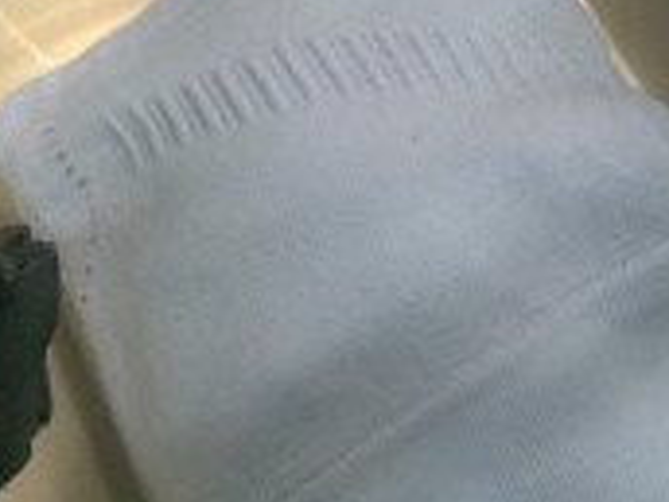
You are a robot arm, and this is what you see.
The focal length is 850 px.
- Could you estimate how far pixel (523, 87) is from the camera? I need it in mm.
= 176
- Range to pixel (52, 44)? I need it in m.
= 0.250
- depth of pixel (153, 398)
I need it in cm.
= 17.3
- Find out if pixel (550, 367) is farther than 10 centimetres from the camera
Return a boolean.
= True
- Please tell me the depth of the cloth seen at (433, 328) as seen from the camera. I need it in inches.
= 6.6
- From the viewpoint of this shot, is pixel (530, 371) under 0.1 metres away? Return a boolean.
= False
